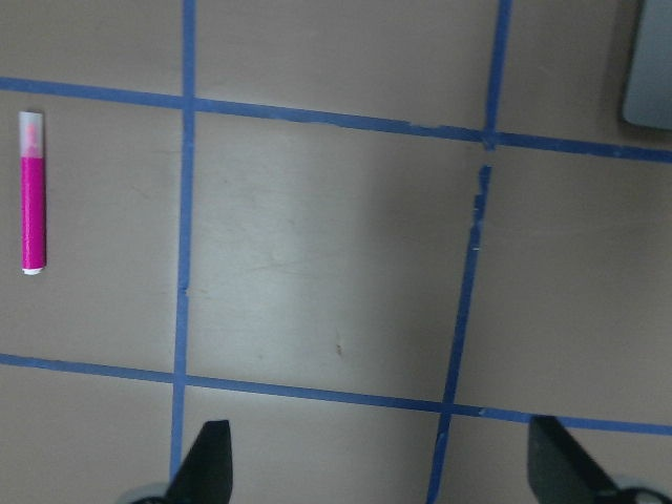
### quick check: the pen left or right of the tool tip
In the photo, the pen is found to the left of the gripper.

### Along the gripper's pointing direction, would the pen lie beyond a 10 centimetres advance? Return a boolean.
true

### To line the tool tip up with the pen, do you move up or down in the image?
In image space, the end effector points at the pen after moving up.

